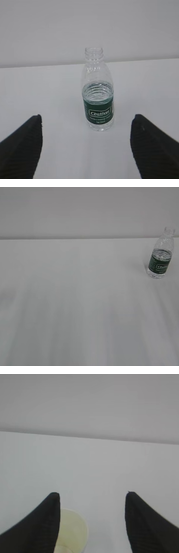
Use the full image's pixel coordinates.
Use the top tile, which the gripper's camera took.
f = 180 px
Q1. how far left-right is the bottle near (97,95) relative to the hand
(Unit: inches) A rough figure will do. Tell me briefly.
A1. About 1 in right, I think.

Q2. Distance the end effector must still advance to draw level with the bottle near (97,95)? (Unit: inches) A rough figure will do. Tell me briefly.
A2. 7 in along the approach axis.

